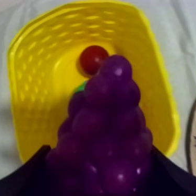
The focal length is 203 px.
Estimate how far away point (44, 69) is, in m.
0.338
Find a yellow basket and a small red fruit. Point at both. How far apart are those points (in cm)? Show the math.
Yellow basket: at (37, 78), depth ≈ 32.3 cm
Small red fruit: at (93, 59), depth ≈ 31.0 cm
Difference across the image ≈ 9.6 cm
Depth difference = 32.3 − 31.0 = 1.3 cm
Straight-line distance = √(difference across the image² + depth difference²) = √(9.6² + 1.3²) = 9.7 cm
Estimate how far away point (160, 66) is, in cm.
22.5
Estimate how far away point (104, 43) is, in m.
0.342
